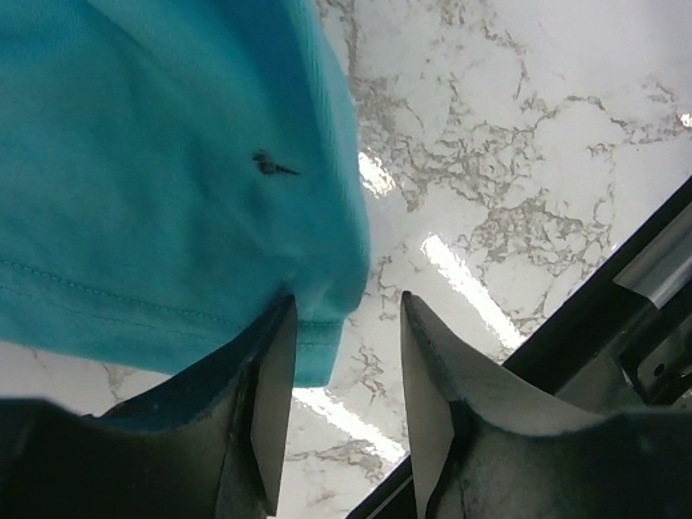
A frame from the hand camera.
Question: In this image, which is closer: the point at (526,387) or the point at (663,235)?
Answer: point at (526,387)

Question: Looking at this photo, is the point at (44,363) or the point at (602,180) farther from where the picture was taken?
Answer: point at (602,180)

Question: Work out whether the point at (375,418) or the point at (338,71) is the more distant one.
Answer: point at (375,418)

Question: How far does the camera sit from the point at (627,116), in cm? Digits only.
Answer: 17

Question: How far is the point at (602,180) away from the point at (526,387), in cm? Digits only.
Answer: 12

